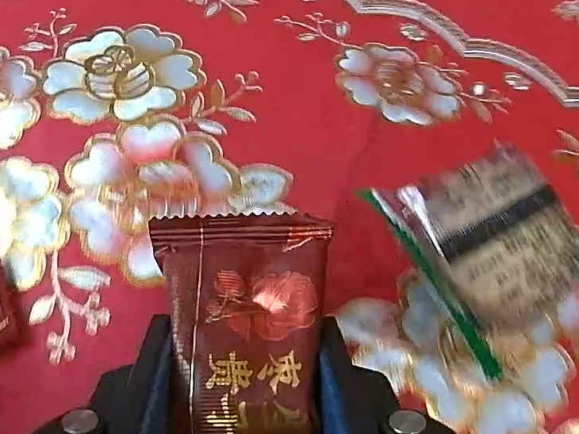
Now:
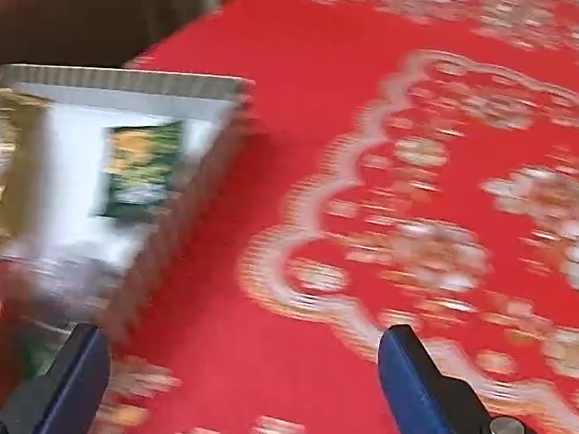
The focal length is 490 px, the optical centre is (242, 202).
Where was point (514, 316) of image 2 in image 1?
out of view
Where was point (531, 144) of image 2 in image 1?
[13, 14]
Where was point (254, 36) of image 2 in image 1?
out of view
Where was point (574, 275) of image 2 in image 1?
out of view
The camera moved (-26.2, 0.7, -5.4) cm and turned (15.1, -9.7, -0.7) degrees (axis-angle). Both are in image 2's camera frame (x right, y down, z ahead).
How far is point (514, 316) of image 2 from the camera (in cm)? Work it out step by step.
Same point in image 1: out of view, so can't triangulate
Depth by eye ~ 20.1 cm
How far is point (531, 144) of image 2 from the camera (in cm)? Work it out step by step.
Same point in image 1: (13, 14)
Lens distortion: too large to triangulate
Depth by eye ~ 28.4 cm
